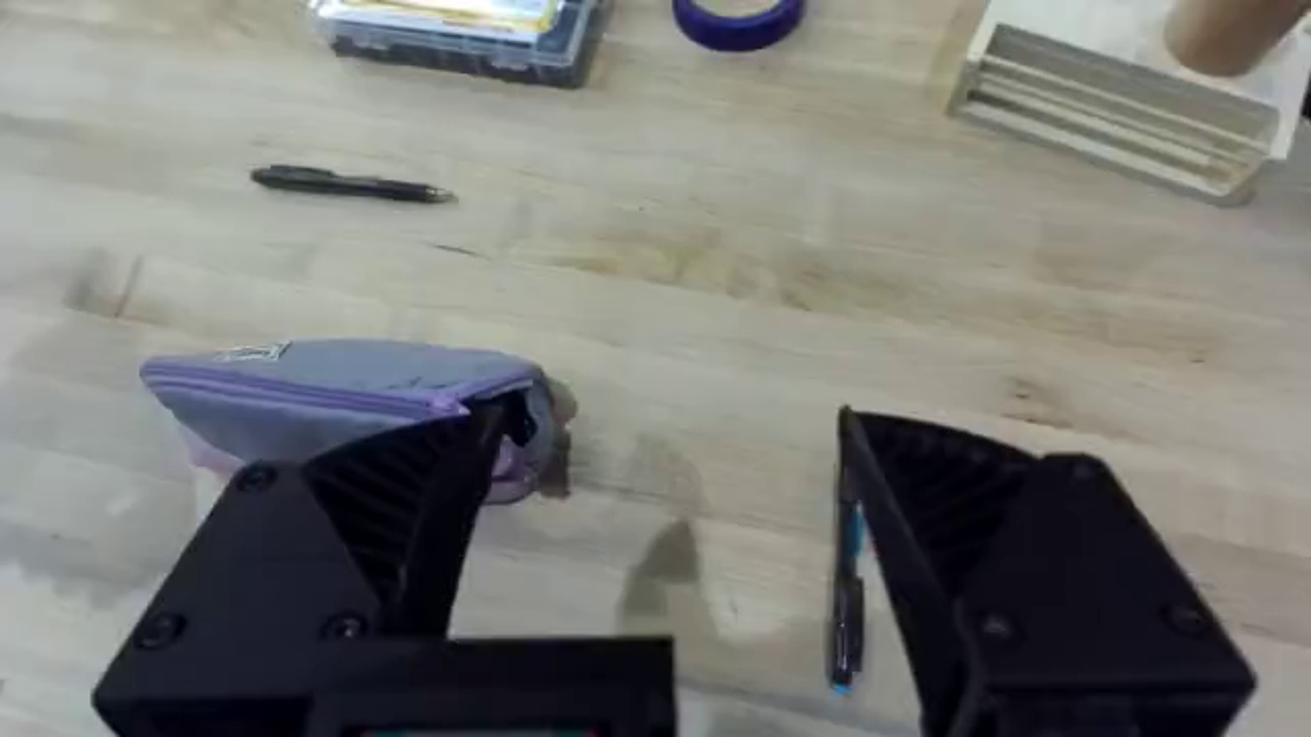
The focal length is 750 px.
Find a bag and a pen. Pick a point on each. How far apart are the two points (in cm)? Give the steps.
Bag: pixel (326, 389), depth ≈ 37.3 cm
Pen: pixel (844, 594), depth ≈ 39.8 cm
Offset across the image ≈ 28.6 cm
Depth offset = 39.8 - 37.3 = 2.5 cm
Total distance = √(offset across the image² + depth offset²) = √(28.6² + 2.5²) = 28.7 cm
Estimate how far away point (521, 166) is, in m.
0.51
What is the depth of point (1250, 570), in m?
0.39
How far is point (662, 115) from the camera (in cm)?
51.9
